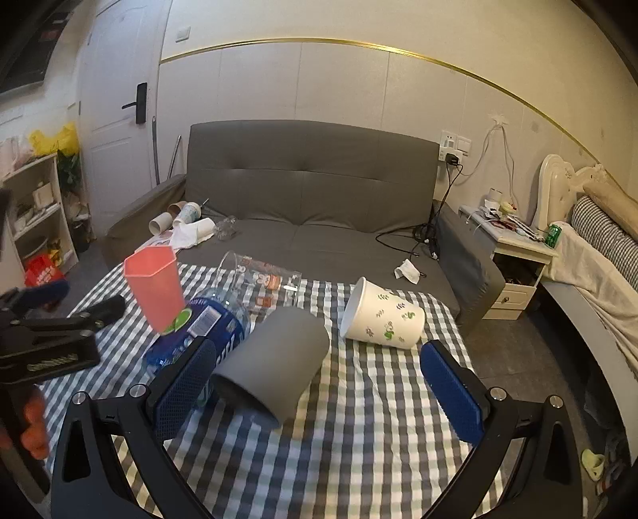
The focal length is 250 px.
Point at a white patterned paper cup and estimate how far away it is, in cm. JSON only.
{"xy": [383, 317], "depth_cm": 24.3}
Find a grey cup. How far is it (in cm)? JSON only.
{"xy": [275, 361], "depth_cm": 17.5}
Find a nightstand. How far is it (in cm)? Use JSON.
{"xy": [514, 255], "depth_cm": 82.7}
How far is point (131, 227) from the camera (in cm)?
74.0
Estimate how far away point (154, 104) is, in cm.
90.5
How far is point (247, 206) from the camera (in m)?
1.046
